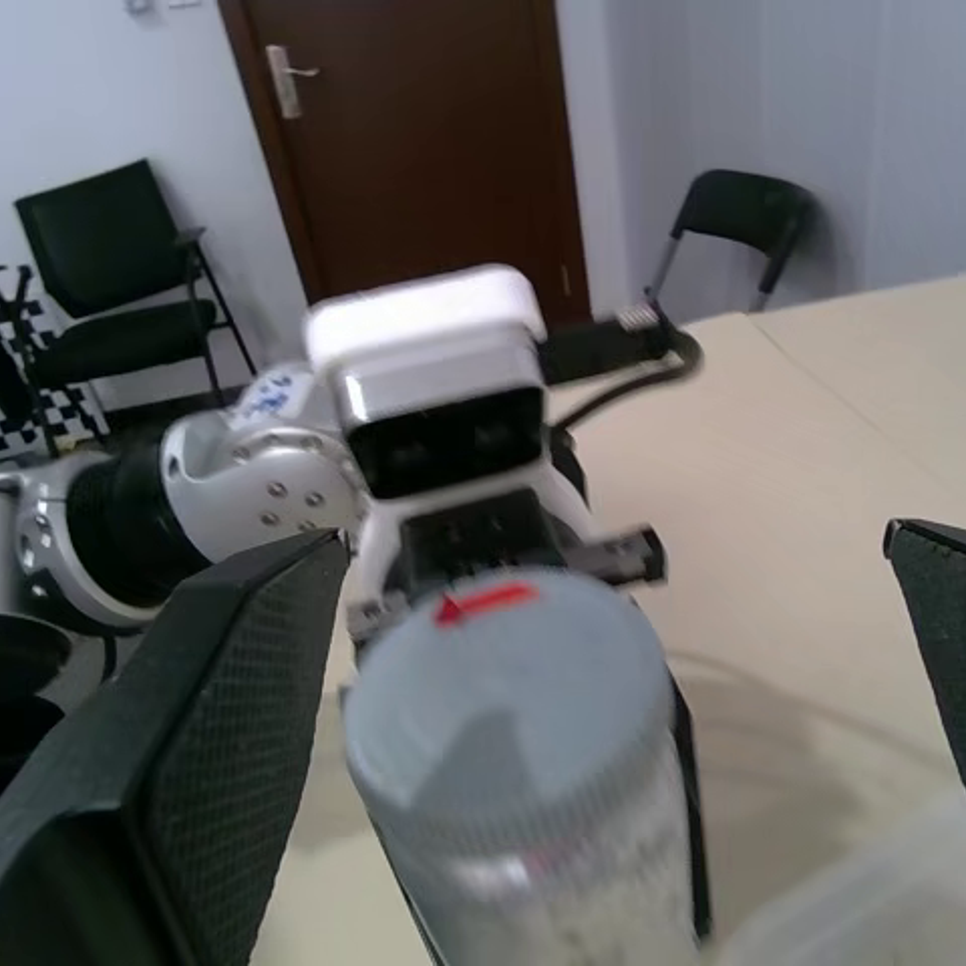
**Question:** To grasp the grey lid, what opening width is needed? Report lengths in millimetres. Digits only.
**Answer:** 48

